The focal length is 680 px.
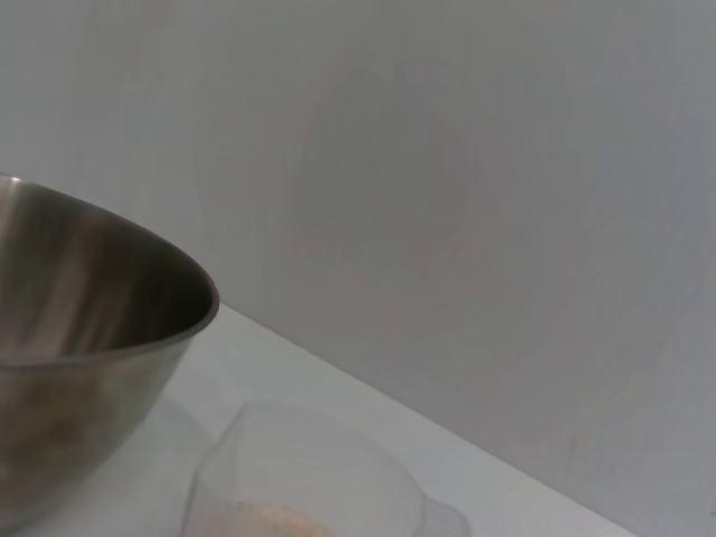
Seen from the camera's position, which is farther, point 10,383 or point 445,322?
point 445,322

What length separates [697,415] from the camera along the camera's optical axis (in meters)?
0.392

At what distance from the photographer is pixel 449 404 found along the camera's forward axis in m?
0.473

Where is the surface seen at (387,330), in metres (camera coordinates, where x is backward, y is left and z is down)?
(-0.492, -0.016, 0.044)

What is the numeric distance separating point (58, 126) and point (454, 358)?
17.49 inches

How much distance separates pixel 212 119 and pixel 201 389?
0.248 m

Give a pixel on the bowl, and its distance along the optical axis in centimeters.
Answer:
(78, 337), 31.6 centimeters

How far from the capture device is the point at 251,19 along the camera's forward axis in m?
0.523

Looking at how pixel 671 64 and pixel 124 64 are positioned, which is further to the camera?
pixel 124 64

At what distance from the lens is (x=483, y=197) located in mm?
443

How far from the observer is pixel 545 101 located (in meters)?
0.416

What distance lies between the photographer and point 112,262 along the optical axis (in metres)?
0.323

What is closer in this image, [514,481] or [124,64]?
[514,481]

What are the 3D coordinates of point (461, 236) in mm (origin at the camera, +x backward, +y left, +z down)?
(-454, -64, -22)

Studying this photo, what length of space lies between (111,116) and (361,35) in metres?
0.266

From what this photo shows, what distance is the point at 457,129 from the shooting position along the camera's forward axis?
0.447 meters

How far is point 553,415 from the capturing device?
436 millimetres

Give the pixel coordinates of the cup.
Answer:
(303, 471)

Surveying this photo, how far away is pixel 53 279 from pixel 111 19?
35.8 centimetres
